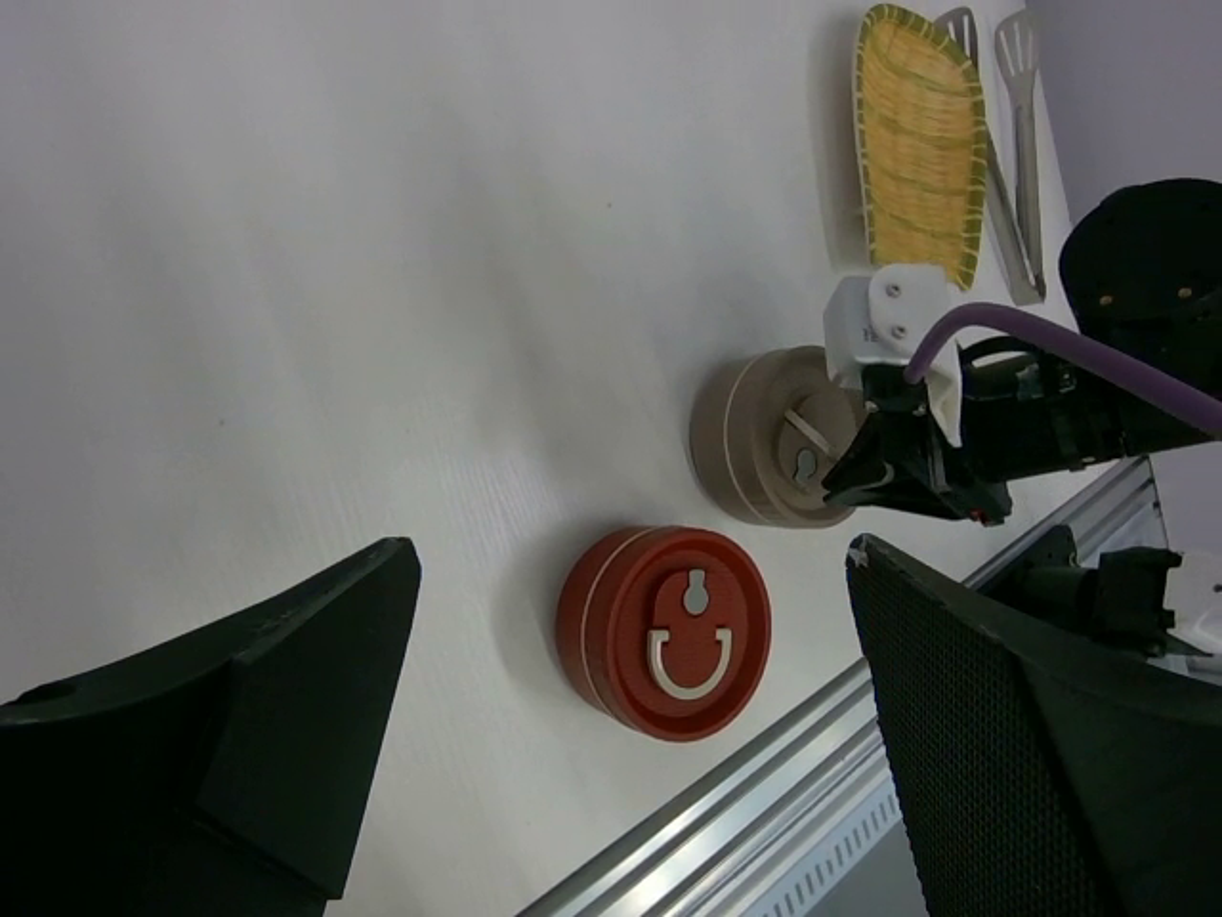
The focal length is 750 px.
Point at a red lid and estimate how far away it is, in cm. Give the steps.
Pixel: (663, 621)
Endpoints: (558, 634), (768, 634)
Size in the image = 768 − 558 = 210 px
True size ≈ 12.2 cm
Distance = focal length × true size / size in the image = 750 × 12.2 / 210 = 43.6 cm
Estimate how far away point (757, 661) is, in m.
0.431
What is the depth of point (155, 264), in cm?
32.7
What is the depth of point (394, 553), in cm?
13.6
